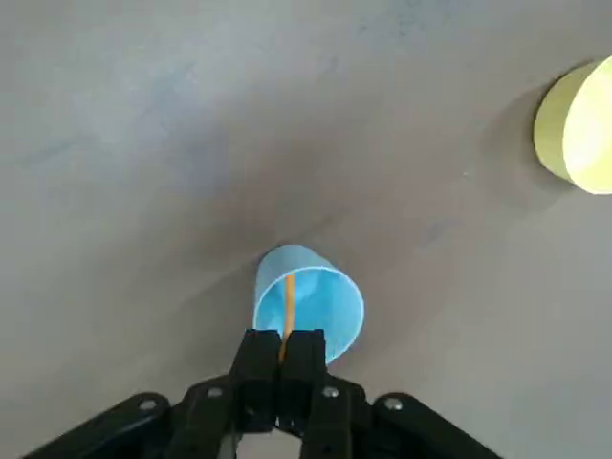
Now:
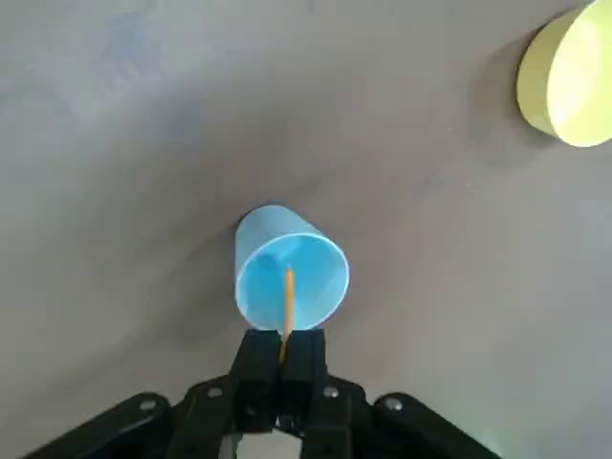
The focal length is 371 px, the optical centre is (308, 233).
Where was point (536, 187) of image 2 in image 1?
[556, 231]
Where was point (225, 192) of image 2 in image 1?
[246, 231]
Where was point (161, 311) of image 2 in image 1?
[181, 340]
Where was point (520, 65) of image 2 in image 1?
[537, 114]
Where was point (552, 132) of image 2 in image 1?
[568, 179]
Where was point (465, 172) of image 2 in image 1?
[481, 216]
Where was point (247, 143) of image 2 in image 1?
[268, 187]
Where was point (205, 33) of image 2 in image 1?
[234, 89]
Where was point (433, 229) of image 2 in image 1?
[449, 270]
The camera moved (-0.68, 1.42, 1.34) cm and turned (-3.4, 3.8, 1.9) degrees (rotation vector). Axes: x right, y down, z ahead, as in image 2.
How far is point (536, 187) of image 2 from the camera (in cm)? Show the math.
In image 1: (556, 231)
Lens distortion: small
Corrected for the turn = (556, 231) rotated by (3.4, -3.8, -1.9) degrees = (522, 202)
Parallax in y = 202 - 187 = 15 px
Pixels from centre = 202 - 233 = -31 px
Depth = (focal length × move down - pixels from centre × move ahead) / parallax = (371 × 1.42 - (-31) × 1.34) / 15 = (526.82 - (-41.54)) / 15 = 568.36 / 15 = 37.9 cm
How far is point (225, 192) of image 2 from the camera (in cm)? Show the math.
In image 1: (246, 231)
Lens distortion: small
Corrected for the turn = (246, 231) rotated by (3.4, -3.8, -1.9) degrees = (220, 211)
Parallax in y = 211 - 192 = 19 px
Pixels from centre = 211 - 233 = -22 px
Depth = (focal length × move down - pixels from centre × move ahead) / parallax = (371 × 1.42 - (-22) × 1.34) / 19 = (526.82 - (-29.48)) / 19 = 556.3 / 19 = 29.3 cm
